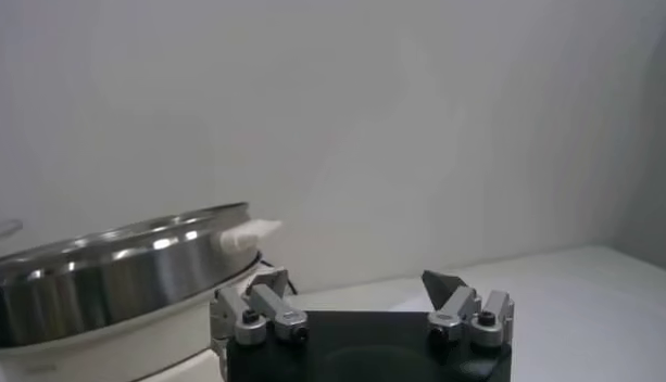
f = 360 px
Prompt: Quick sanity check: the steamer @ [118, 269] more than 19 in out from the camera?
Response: No.

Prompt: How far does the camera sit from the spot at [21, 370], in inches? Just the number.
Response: 12.3

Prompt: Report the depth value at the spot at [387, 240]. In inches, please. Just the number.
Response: 26.8

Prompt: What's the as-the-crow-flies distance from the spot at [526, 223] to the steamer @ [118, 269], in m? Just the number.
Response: 0.663

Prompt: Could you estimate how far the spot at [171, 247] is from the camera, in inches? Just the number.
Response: 13.3

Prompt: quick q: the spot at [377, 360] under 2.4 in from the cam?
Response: No.

